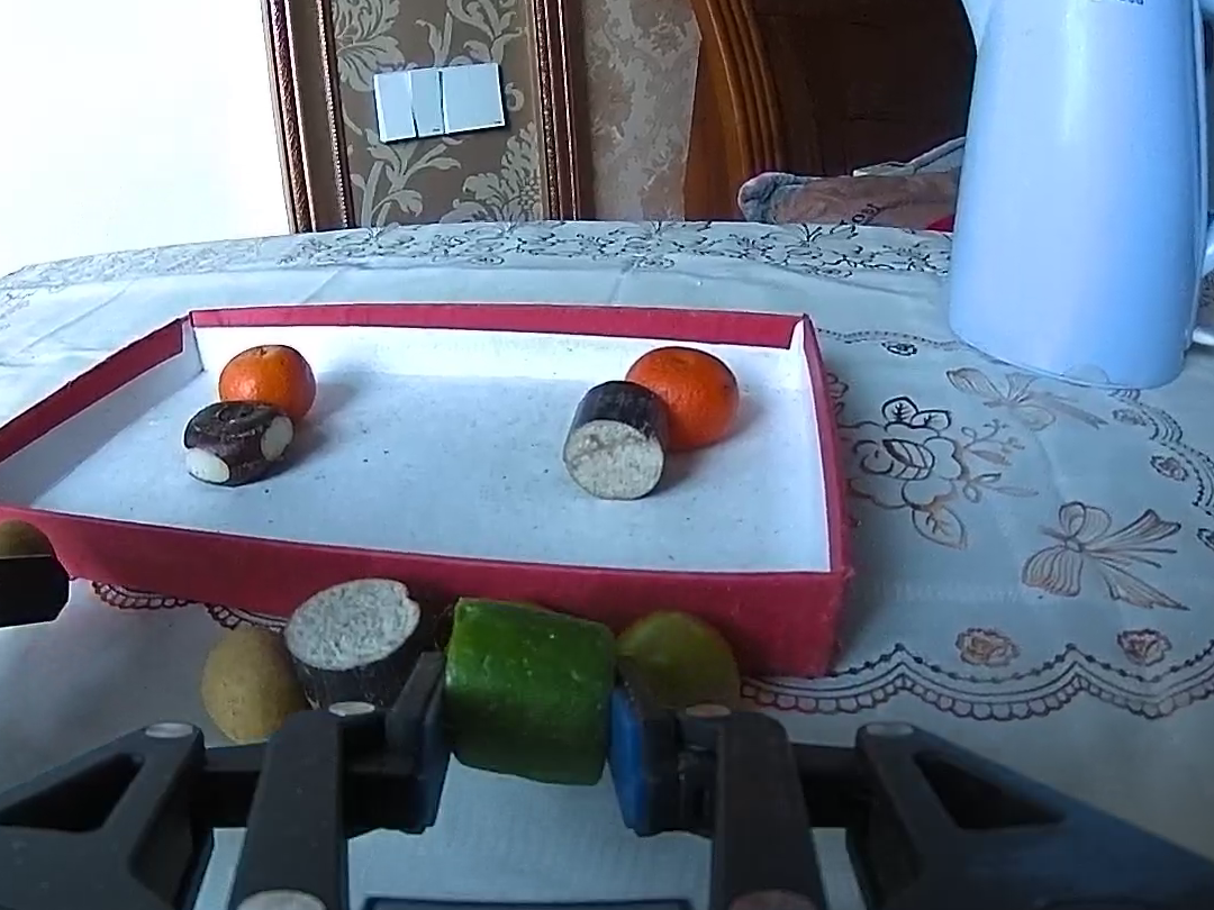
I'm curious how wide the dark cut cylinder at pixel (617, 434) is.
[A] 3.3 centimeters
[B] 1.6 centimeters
[A]
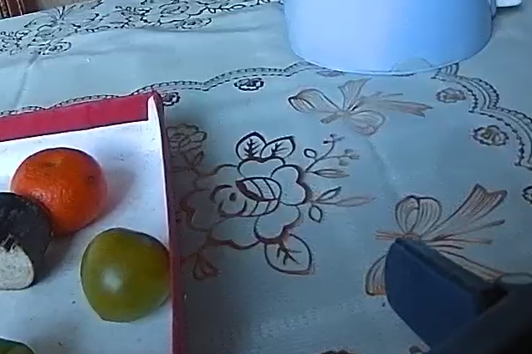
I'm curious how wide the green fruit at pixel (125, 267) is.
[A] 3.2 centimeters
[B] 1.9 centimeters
[A]
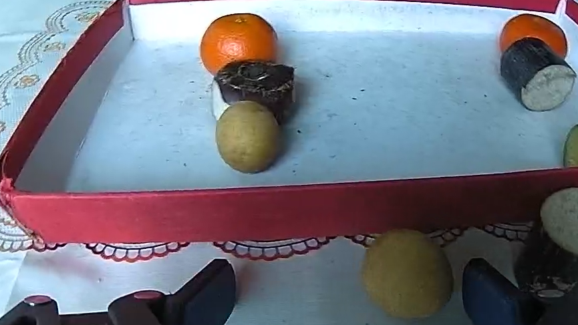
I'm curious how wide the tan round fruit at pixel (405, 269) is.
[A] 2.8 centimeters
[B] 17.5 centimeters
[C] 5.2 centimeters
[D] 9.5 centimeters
[A]
